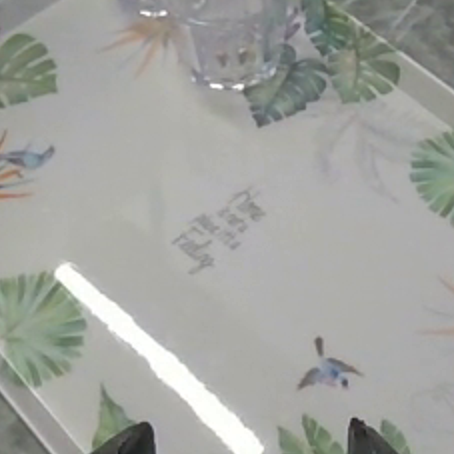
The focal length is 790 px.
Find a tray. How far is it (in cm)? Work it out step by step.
Pixel: (281, 301)
Edges: (40, 437), (419, 64)
Span in the image = √((419 − 40)² + (437 − 64)²) = 532 px
Real span ≈ 31.0 cm
Depth = focal length × real span ÷ span in the image = 790 × 31.0 ÷ 532 = 46.0 cm
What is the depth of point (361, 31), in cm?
49.1
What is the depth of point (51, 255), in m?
0.442
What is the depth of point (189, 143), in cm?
47.1
